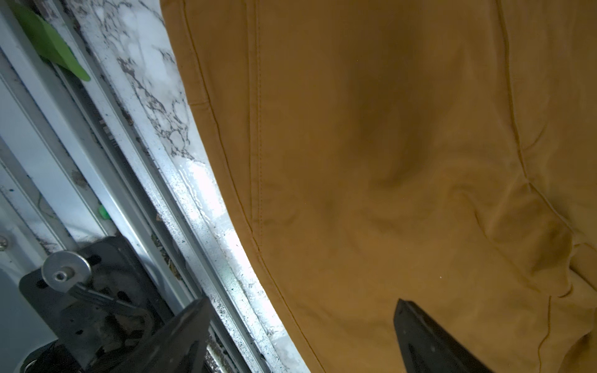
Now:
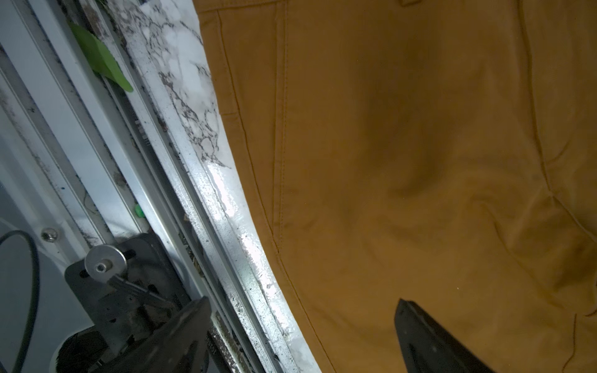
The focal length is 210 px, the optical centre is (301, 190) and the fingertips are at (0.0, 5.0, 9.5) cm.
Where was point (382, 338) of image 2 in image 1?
[367, 331]
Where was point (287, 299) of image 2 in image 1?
[270, 298]
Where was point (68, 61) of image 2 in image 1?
[8, 45]
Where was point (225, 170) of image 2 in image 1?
[198, 165]
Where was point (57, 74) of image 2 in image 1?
out of view
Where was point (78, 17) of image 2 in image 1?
out of view
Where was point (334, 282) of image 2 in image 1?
[317, 277]
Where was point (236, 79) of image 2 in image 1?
[204, 65]
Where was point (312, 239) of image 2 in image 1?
[293, 234]
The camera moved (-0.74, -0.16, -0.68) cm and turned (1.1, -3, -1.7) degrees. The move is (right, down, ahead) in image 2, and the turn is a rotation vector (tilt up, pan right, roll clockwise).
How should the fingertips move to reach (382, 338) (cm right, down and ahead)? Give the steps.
Same point in image 1: (367, 331)
Lens distortion: small
Corrected for the turn = (367, 331) rotated by (-1.1, 3, 1.7) degrees = (376, 342)
Shift in x = 376 - 382 = -6 px, too small to triangulate
Depth by eye: about 19.8 cm
Right of the camera: about 7.7 cm
Down from the camera: about 13.2 cm
Offset = (right, down, depth) - fingertips = (7.7, 13.2, 19.8) - (0.0, 5.0, 9.5) = (7.7, 8.2, 10.3) cm
Between the fingers? no
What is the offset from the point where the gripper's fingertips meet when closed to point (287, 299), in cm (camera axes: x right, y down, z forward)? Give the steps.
Same point in image 1: (270, 298)
Lens distortion: small
Corrected for the turn = (270, 298) rotated by (-1.1, 3, 1.7) degrees = (278, 302)
Shift in x = 278 - 287 = -9 px, too small to triangulate
Depth by eye: about 18.6 cm
Right of the camera: about -1.3 cm
Down from the camera: about 9.1 cm
Offset = (right, down, depth) - fingertips = (-1.3, 9.1, 18.6) - (0.0, 5.0, 9.5) = (-1.3, 4.1, 9.1) cm
Between the fingers? no
